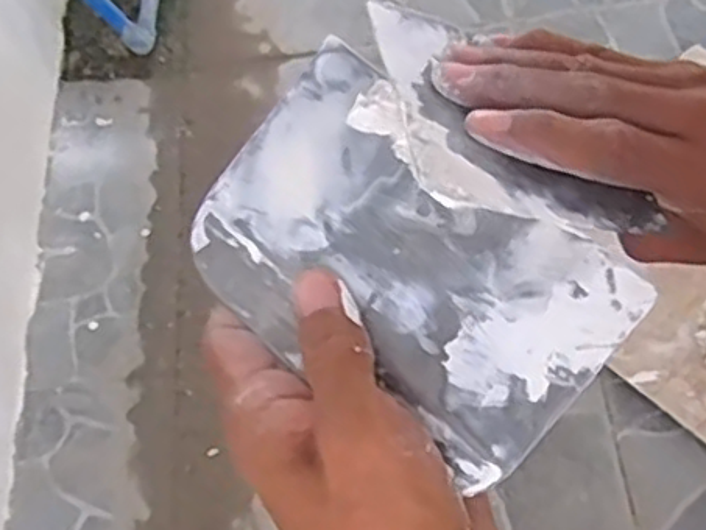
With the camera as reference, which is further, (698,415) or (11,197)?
(11,197)

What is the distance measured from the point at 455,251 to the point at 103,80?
0.85 m

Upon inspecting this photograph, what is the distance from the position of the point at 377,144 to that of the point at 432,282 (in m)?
0.05

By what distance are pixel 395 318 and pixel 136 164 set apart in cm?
74.5

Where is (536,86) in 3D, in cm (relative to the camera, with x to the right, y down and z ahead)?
(6.3, -6.1, 30.6)

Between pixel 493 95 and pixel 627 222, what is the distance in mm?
64

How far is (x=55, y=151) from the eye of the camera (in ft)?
3.24

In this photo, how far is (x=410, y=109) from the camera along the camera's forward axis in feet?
0.96

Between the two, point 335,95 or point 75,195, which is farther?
point 75,195

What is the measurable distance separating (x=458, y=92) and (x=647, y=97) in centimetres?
6.5

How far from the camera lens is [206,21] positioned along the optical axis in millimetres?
1094

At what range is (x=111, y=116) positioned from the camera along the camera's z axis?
1.01 meters

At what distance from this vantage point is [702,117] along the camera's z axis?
302 mm

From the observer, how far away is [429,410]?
283 mm

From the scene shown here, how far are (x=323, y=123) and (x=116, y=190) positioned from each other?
27.39 inches

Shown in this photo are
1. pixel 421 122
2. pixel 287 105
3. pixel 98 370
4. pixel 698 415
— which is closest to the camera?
pixel 421 122

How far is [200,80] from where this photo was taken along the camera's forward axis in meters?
1.04

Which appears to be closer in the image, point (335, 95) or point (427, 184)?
point (427, 184)

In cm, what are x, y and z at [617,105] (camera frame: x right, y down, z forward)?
(9.0, -5.5, 30.2)

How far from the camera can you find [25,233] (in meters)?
0.90

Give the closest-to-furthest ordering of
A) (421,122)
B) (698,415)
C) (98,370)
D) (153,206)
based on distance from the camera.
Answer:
1. (421,122)
2. (698,415)
3. (98,370)
4. (153,206)

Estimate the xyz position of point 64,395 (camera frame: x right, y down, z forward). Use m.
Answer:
(-0.270, 0.122, 0.840)

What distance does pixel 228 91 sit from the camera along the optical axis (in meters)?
1.03
